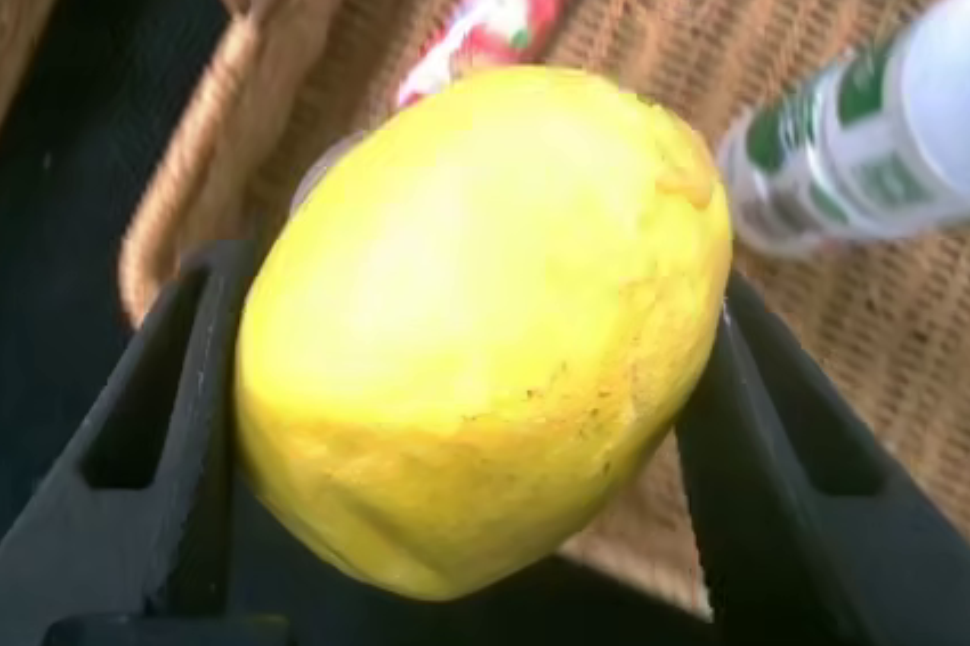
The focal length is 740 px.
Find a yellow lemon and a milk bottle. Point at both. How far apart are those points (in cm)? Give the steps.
Yellow lemon: at (480, 320), depth ≈ 8.5 cm
Milk bottle: at (948, 103), depth ≈ 14.9 cm
Offset across the image ≈ 11.0 cm
Depth offset = 14.9 - 8.5 = 6.4 cm
Distance = sqrt(offset across the image^2 + depth offset^2) = sqrt(11.0^2 + 6.4^2) = 12.7 cm
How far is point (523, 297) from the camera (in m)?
0.086
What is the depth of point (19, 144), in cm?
25.0
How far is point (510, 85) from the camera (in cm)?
9.9
